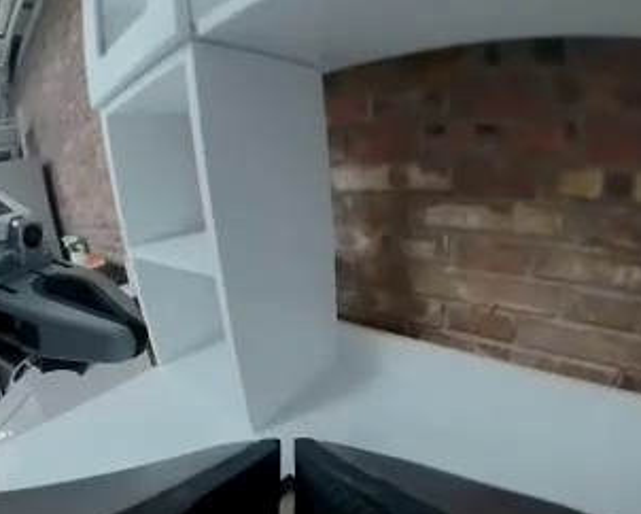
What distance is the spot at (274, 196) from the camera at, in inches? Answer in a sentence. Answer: Relative to the camera, the spot at (274, 196) sits at a depth of 16.1 in.
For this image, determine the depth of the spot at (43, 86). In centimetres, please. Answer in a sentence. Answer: The camera sees the spot at (43, 86) at a depth of 157.5 cm.
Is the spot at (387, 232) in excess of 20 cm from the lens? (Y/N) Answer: Y
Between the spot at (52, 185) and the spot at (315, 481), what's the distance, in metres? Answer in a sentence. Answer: The vector from the spot at (52, 185) to the spot at (315, 481) has a length of 2.719 m.
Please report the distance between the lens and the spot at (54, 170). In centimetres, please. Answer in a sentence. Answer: Relative to the camera, the spot at (54, 170) sits at a depth of 175.8 cm.
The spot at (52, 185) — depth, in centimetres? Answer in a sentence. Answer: Looking through the camera, the spot at (52, 185) is about 187.4 cm away.
